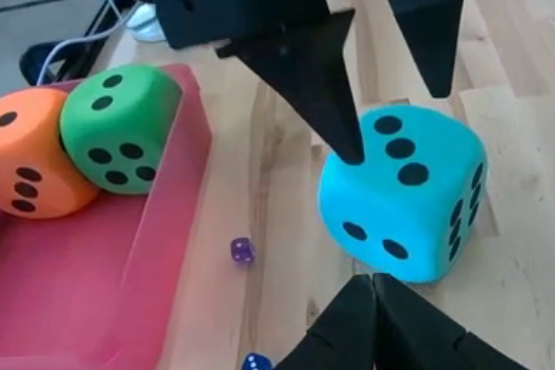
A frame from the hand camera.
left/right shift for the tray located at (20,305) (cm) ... 24.2 left
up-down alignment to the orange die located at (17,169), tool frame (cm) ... 3.3 down
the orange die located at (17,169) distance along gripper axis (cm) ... 23.7
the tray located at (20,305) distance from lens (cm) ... 34.2
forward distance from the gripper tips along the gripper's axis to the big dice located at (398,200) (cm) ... 13.1
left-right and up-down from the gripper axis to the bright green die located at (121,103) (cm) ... 16.5 left, 1.3 up
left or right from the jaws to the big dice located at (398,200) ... right
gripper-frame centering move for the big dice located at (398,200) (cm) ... 2.5 right, 2.2 down
